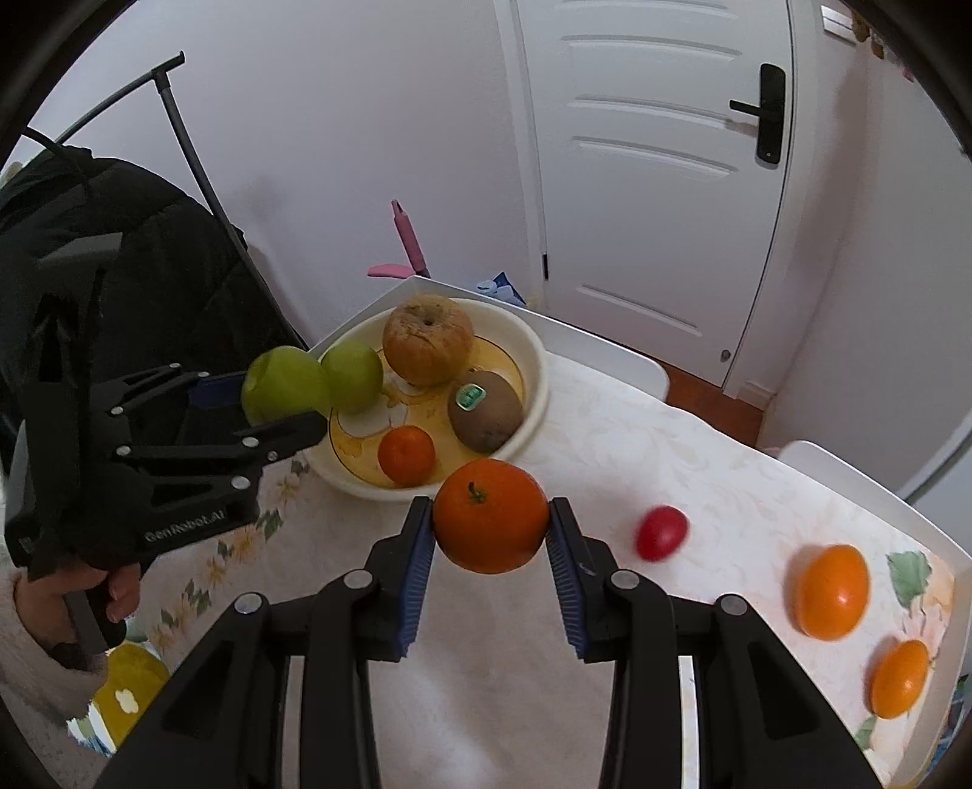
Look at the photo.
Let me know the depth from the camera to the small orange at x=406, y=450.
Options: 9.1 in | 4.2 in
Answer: 9.1 in
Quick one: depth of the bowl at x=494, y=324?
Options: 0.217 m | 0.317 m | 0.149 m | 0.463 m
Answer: 0.317 m
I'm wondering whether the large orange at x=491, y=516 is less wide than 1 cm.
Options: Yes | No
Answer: No
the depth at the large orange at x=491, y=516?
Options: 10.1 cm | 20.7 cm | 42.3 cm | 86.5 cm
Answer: 10.1 cm
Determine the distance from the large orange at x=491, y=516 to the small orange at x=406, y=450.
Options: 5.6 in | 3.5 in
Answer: 5.6 in
